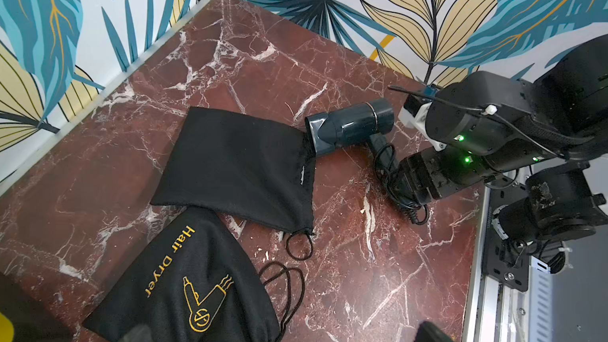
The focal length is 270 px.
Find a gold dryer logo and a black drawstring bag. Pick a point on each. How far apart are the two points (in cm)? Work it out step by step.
Gold dryer logo: pixel (205, 308), depth ≈ 32.4 cm
Black drawstring bag: pixel (240, 169), depth ≈ 44.2 cm
Difference across the image ≈ 16.5 cm
Depth difference = 44.2 − 32.4 = 11.8 cm
Total distance = √(difference across the image² + depth difference²) = √(16.5² + 11.8²) = 20.3 cm
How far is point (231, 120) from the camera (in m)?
0.493
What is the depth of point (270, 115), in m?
0.532
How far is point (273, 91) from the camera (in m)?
0.556
